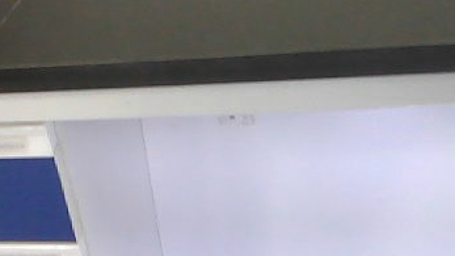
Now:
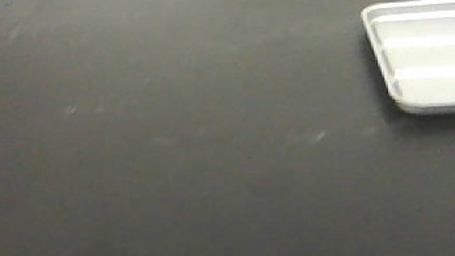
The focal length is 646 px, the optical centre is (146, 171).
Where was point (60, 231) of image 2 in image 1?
[111, 16]
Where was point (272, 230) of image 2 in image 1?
[237, 8]
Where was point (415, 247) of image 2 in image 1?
[317, 9]
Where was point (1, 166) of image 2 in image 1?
out of view
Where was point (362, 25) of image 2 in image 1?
out of view
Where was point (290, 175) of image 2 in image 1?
out of view
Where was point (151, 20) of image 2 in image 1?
out of view
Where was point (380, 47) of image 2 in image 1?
out of view
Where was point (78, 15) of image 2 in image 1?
out of view
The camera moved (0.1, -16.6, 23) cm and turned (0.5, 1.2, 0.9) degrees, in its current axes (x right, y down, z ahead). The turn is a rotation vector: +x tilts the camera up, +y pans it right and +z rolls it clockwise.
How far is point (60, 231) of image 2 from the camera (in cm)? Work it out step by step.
In image 1: (111, 16)
Lens distortion: small
Corrected for the turn = (111, 16) rotated by (-0.5, -1.2, -0.9) degrees = (95, 22)
Parallax in y = 22 - 231 = -209 px
Pixels from centre = 22 - 171 = -149 px
Depth = (focal length * move down - pixels from centre * move ahead) / parallax = (646 * (-16.6) - (-149) * 23) / (-209) = (-10723.6 - (-3427)) / (-209) = -7296.6 / (-209) = 34.9 cm
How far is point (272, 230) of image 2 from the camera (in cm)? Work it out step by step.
In image 1: (237, 8)
Lens distortion: small
Corrected for the turn = (237, 8) rotated by (-0.5, -1.2, -0.9) degrees = (221, 13)
Parallax in y = 13 - 230 = -217 px
Pixels from centre = 13 - 171 = -158 px
Depth = (focal length * move down - pixels from centre * move ahead) / parallax = (646 * (-16.6) - (-158) * 23) / (-217) = (-10723.6 - (-3634)) / (-217) = -7089.6 / (-217) = 32.7 cm
